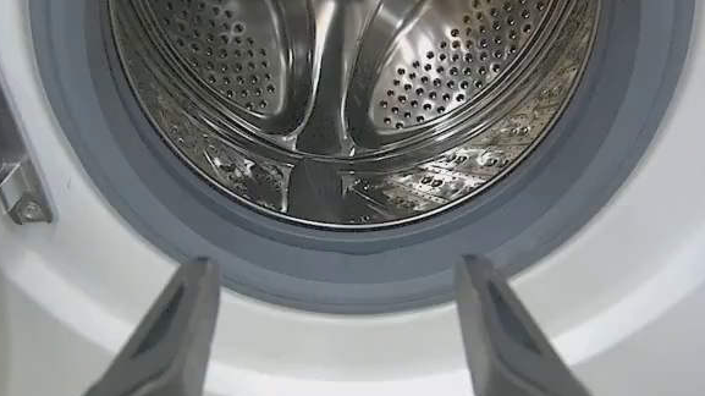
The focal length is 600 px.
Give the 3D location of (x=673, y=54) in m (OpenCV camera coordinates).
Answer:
(0.165, -0.074, 0.313)

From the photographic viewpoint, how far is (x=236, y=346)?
0.425 m

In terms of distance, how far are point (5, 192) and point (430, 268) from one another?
0.260 metres

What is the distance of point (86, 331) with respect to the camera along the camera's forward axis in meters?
0.392

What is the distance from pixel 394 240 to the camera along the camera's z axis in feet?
1.481

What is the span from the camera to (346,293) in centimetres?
40.1

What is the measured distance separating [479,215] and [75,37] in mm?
275

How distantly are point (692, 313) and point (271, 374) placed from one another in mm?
292

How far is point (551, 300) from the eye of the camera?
0.404 metres

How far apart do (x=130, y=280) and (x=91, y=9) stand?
174mm

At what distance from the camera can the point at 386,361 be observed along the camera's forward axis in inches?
17.05

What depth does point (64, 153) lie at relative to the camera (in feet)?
1.130

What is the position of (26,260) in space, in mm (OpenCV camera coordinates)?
(-208, 40, 373)

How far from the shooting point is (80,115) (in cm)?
33.0

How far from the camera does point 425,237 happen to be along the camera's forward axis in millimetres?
441

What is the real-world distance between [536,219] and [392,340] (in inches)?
5.26

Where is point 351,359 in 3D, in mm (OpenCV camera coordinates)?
(-3, 120, 432)

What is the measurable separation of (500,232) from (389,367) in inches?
5.16
